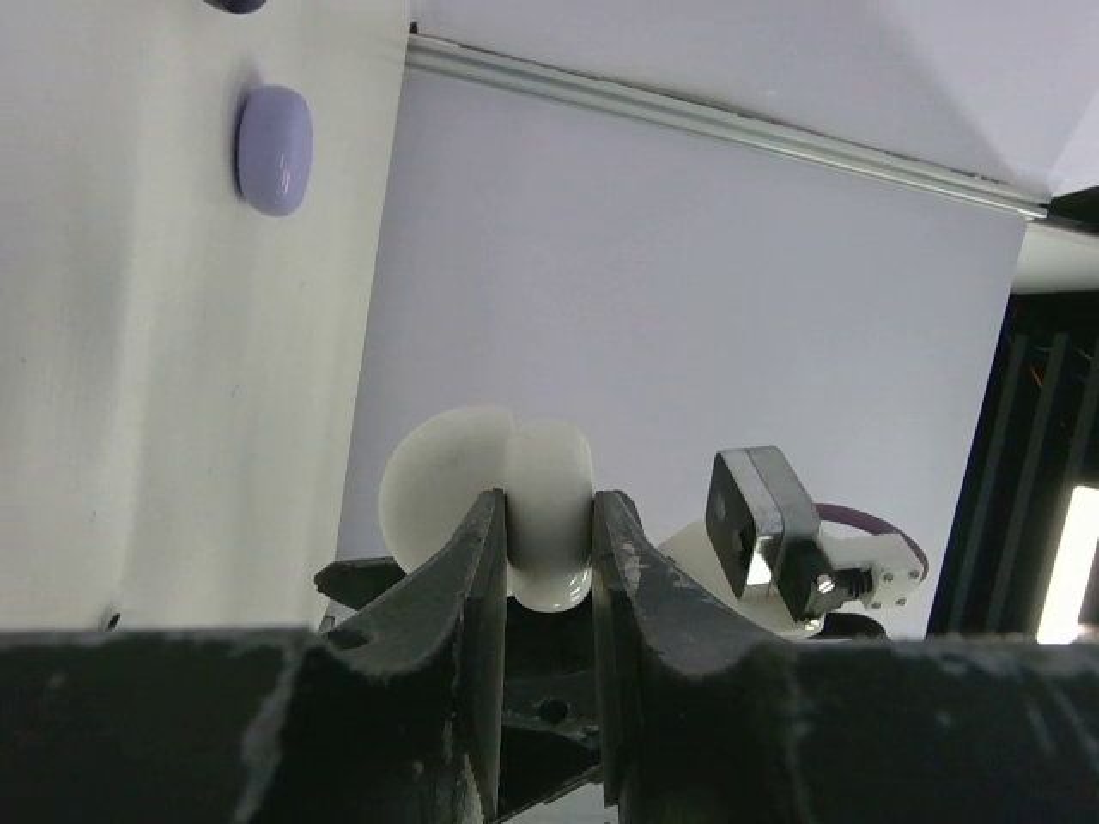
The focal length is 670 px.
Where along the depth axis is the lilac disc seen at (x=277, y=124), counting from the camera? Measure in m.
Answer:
0.247
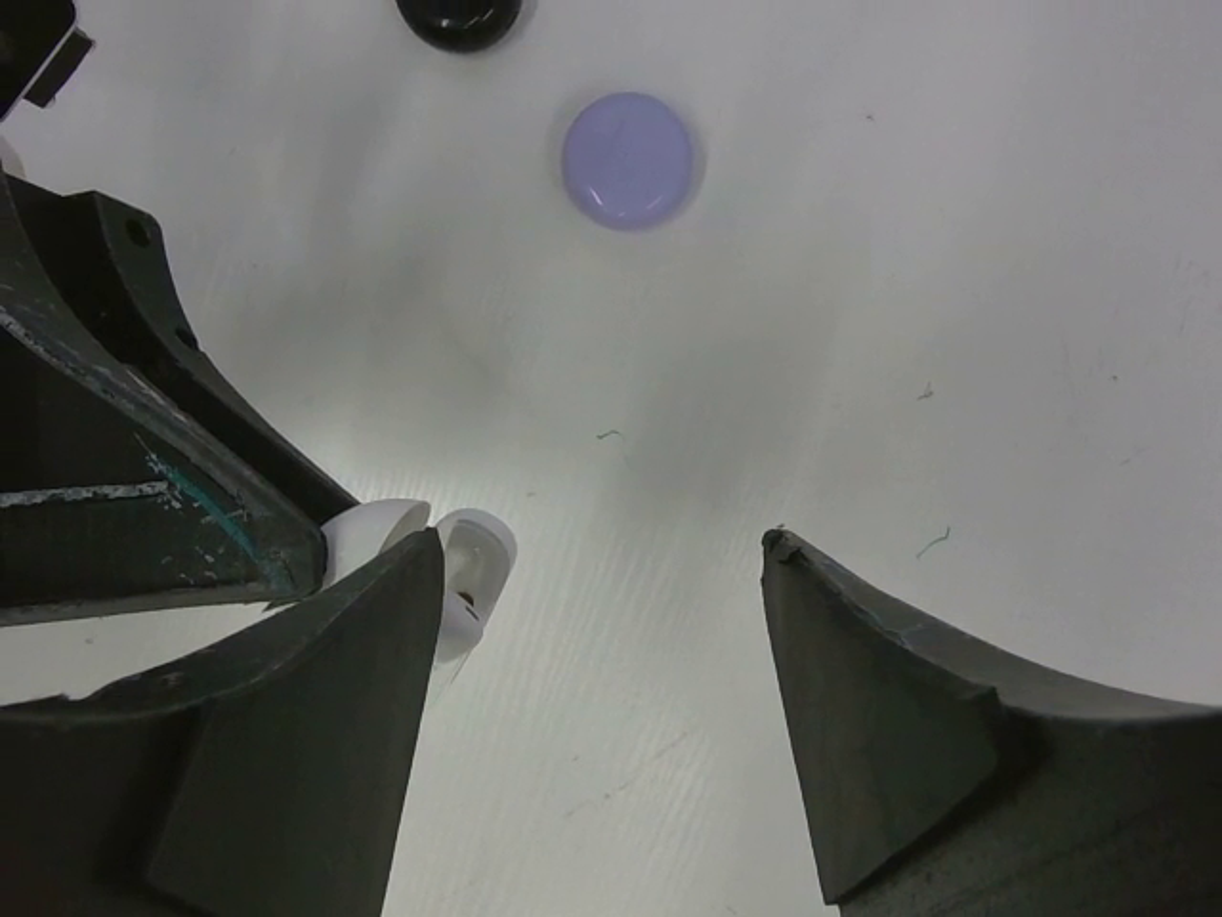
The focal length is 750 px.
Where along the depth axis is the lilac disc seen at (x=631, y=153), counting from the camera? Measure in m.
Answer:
0.269
